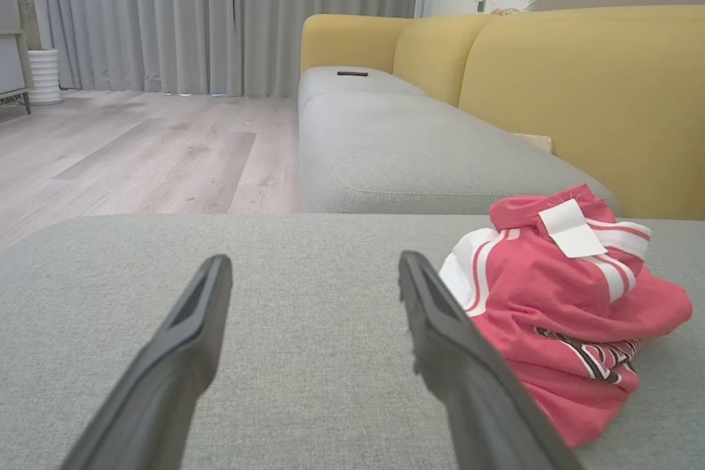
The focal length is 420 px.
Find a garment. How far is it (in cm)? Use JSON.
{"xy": [565, 311], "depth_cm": 25.6}
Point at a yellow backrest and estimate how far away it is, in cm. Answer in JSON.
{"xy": [696, 101], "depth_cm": 68.5}
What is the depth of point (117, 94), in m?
3.649
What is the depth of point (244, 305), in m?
0.336
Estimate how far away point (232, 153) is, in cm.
213.6
